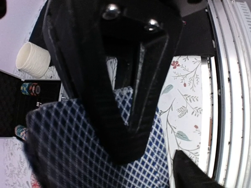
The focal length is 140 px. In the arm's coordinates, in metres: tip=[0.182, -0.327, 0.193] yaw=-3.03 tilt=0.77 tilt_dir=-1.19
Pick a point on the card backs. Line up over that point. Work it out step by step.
Card backs: pixel (63, 154)
Where the gripper would land: (133, 157)
Error right in the image: about -0.012 m
Error up in the image: about 0.011 m
Image right, in the arm's axes = (cos(yaw), sin(yaw)) = (cos(-3.03), sin(-3.03)) = (-0.994, -0.111)
Image up, in the arm's axes = (-sin(yaw), cos(yaw)) = (0.111, -0.994)
Move = error right * image right + error up * image up = -0.012 * (-0.994, -0.111) + 0.011 * (0.111, -0.994) = (0.013, -0.010) m
Target = tip + move = (0.182, -0.327) + (0.013, -0.010) = (0.195, -0.337) m
Length of the move = sqrt(0.013^2 + (-0.010)^2) = 0.016 m
Lined up before moving (within 0.02 m)? 0.016 < 0.02, so yes
